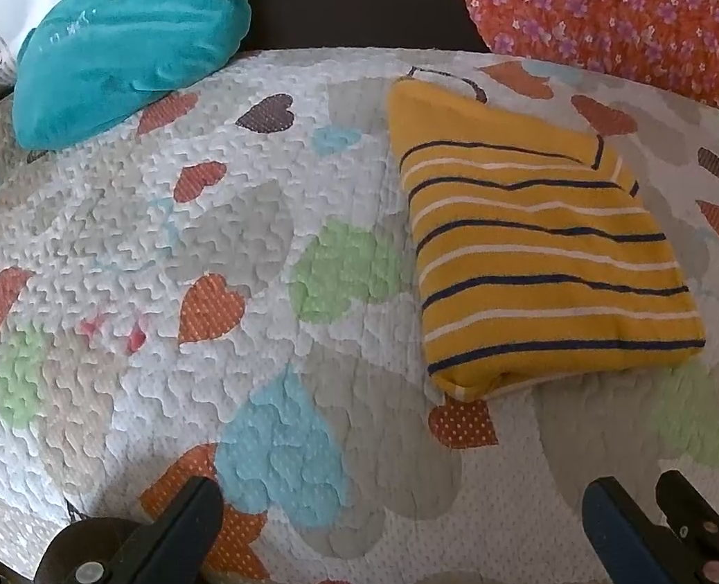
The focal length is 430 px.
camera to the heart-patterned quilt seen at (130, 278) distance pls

Along the camera's viewing axis, the heart-patterned quilt seen at (130, 278) is 33.8 centimetres out.

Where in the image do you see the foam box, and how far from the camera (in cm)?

I don't see any foam box in this image.

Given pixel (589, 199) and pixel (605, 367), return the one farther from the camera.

Between pixel (589, 199) and pixel (605, 367), the greater distance from the camera belongs to pixel (589, 199).

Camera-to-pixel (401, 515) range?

The camera is separated from pixel (401, 515) by 21.5 centimetres.

